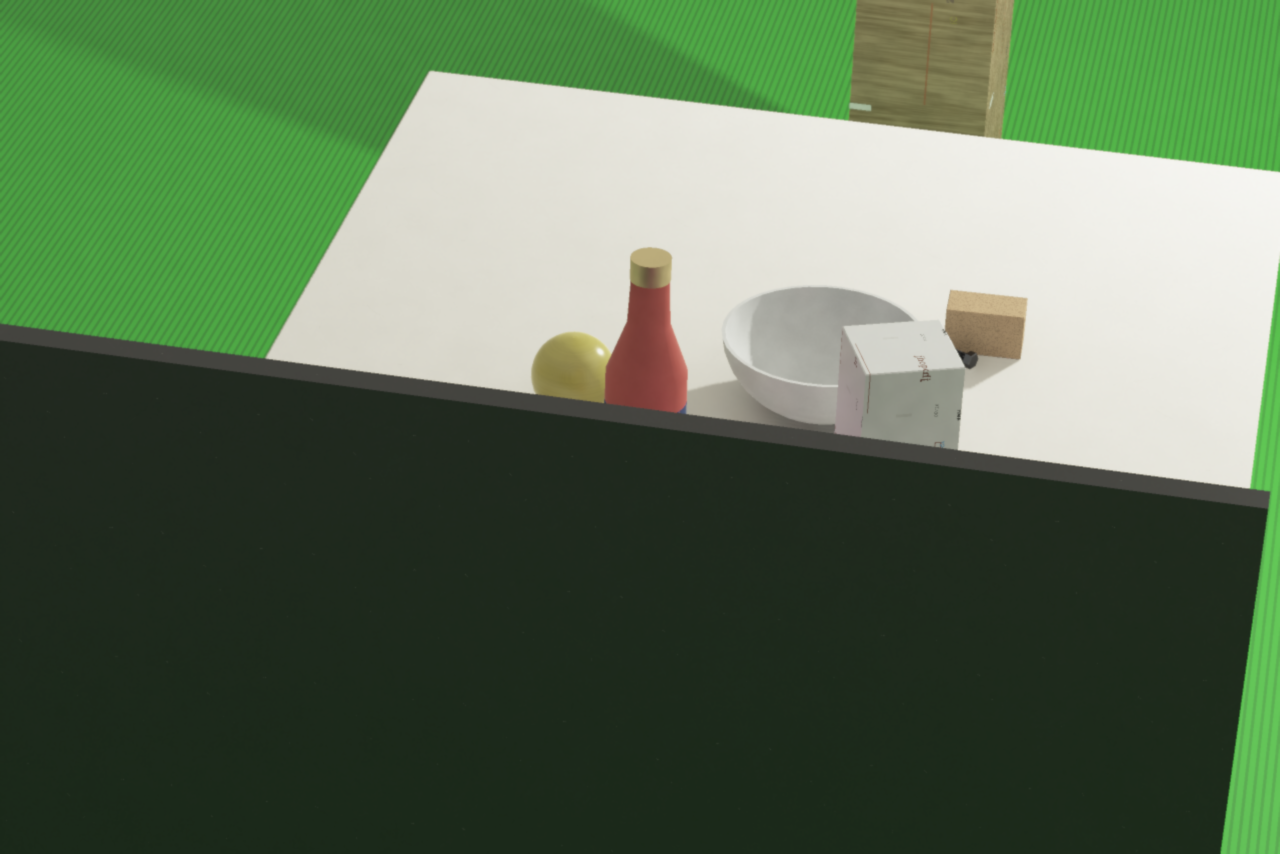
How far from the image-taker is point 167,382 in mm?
2379

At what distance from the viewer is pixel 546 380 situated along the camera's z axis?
9.777 ft

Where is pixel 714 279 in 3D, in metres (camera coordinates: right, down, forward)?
(0.062, -0.122, 3.212)

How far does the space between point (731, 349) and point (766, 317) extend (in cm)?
9.3

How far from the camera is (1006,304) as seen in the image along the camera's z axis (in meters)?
3.112

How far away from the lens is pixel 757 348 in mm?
3070

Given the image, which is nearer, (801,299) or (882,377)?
(882,377)

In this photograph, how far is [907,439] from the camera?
2.707 m

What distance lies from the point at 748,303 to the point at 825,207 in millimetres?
290

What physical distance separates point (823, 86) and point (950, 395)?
2.449 metres

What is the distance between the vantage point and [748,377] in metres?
2.981

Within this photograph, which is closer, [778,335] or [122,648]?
[122,648]

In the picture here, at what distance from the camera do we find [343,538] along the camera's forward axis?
2411 millimetres

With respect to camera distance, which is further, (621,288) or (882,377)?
(621,288)

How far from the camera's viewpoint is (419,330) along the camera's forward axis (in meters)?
3.123

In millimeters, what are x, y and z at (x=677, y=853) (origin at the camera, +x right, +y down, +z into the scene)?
(24, 273, 2484)

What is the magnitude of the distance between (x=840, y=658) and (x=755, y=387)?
2.050 feet
